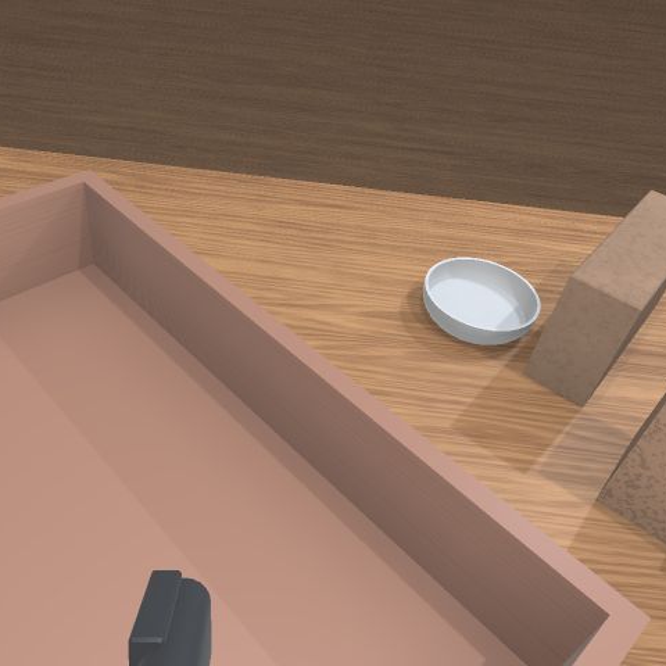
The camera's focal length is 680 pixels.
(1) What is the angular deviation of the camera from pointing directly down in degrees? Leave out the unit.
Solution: 48
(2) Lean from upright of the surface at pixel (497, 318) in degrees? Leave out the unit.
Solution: 90
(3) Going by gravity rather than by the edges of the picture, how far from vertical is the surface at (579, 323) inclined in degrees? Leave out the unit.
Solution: 0
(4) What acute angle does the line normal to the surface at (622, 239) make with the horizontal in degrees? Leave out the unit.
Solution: 90
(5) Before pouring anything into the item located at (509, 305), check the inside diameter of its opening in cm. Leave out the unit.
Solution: 5
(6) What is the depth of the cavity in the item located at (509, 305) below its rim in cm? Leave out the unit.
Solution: 1
